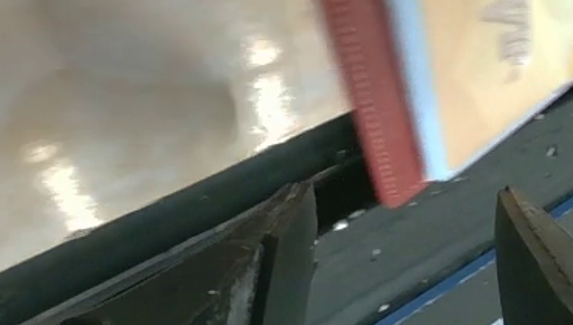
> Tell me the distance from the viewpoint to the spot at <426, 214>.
8.5 inches
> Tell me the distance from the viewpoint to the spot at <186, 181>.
6.1 inches
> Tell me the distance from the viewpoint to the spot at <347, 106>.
6.5 inches
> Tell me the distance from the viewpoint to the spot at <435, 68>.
6.2 inches
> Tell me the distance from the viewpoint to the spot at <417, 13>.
5.6 inches
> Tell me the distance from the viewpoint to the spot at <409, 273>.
9.1 inches
